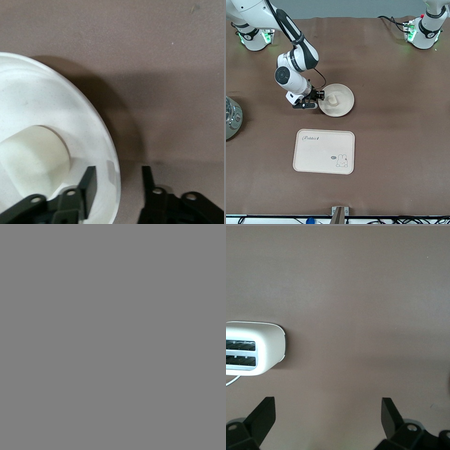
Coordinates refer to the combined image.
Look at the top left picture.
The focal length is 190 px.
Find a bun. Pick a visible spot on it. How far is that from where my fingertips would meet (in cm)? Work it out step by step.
Where the fingertips would meet: pixel (118, 176), depth: about 16.4 cm
Bun: pixel (34, 158), depth: about 15.6 cm
Ahead = object depth - fingertip depth = 15.6 - 16.4 = -0.8 cm
Right of the fingertips: about -6.9 cm
Down from the fingertips: about -1.8 cm
Total distance = sqrt(ahead^2 + right^2 + down^2) = sqrt((-0.8)^2 + (-6.9)^2 + (-1.8)^2) = 7.2 cm
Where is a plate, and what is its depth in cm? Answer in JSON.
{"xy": [47, 87], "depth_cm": 16.5}
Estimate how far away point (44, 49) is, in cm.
16.5
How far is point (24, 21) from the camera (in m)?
0.164
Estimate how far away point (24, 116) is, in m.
0.185
